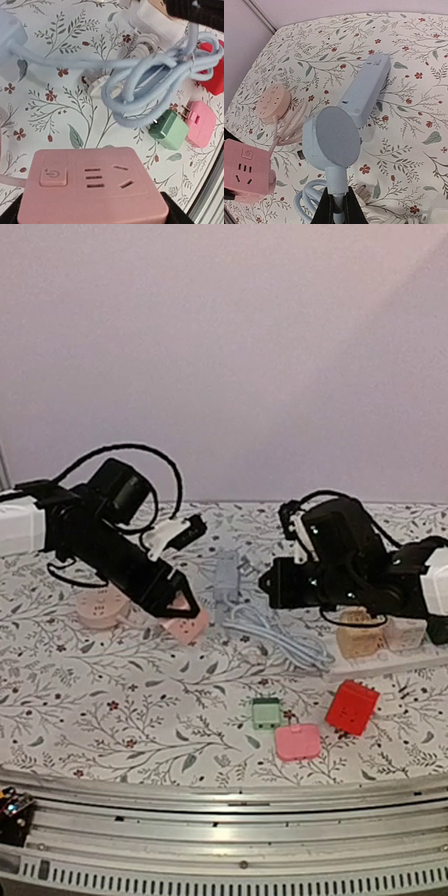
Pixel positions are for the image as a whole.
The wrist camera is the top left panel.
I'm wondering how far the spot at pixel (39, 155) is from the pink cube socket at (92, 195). 0.041 m.
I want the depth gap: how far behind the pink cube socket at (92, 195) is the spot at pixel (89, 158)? 0.027 m.
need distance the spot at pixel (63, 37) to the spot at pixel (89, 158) 0.191 m.
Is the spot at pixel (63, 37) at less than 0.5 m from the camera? Yes.
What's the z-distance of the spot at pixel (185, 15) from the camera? 0.114 m.
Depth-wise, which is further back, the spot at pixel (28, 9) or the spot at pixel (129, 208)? The spot at pixel (28, 9).
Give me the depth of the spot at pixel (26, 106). 0.224 m.
